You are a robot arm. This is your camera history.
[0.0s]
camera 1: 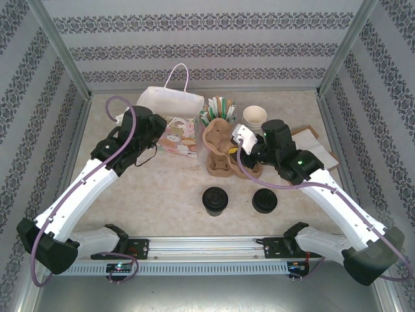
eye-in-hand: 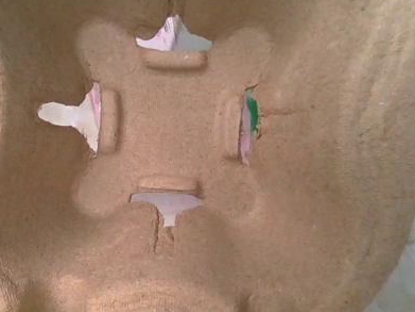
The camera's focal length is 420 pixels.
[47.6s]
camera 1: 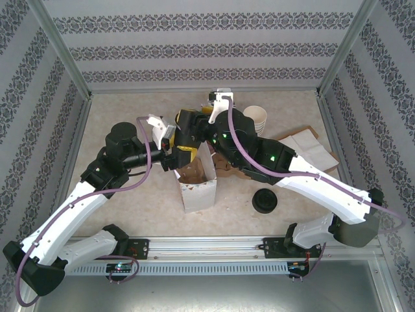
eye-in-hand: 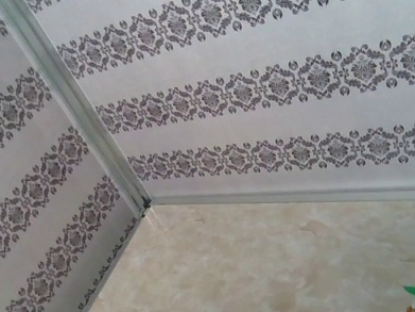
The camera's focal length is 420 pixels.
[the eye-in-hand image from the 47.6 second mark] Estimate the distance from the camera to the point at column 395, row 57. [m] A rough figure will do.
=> 0.58 metres
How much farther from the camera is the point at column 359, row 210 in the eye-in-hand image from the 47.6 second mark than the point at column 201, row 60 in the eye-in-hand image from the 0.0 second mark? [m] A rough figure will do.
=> 0.56 metres
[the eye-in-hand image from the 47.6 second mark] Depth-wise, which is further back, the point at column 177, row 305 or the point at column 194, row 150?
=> The point at column 194, row 150
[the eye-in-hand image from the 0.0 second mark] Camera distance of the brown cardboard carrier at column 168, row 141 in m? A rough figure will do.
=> 0.12 metres
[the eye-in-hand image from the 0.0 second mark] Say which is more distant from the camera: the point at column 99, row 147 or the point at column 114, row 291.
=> The point at column 99, row 147
